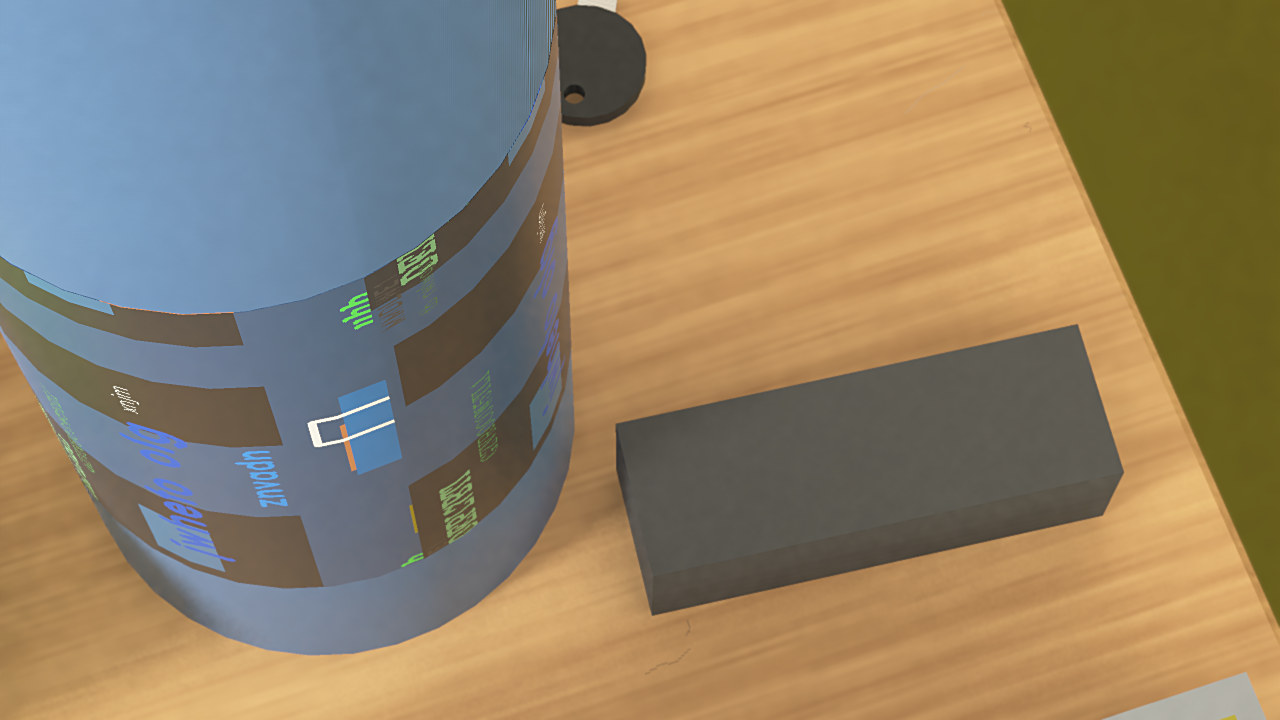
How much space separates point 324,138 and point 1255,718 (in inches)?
8.47

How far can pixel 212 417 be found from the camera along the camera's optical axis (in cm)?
38.5

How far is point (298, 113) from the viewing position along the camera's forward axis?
0.308 m

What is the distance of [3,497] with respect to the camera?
1.660ft

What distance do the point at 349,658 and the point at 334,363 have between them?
0.133m

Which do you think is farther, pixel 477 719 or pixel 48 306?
pixel 477 719

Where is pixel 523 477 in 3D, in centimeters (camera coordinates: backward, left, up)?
(-46.7, 1.9, -1.9)

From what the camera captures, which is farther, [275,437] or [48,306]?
[275,437]

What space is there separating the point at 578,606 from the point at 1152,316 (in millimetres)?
647

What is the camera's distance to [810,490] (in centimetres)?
48.2

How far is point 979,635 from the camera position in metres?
0.497

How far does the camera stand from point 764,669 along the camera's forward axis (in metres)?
0.495

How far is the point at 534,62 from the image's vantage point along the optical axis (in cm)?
35.4

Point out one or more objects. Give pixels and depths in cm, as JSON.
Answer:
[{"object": "key", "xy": [598, 62], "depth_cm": 53.4}]

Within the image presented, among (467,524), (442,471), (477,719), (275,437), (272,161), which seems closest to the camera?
(272,161)

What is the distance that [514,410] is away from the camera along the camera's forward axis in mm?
436

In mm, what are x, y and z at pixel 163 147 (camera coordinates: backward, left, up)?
(-308, 52, 23)

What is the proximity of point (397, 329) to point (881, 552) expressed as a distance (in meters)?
0.147
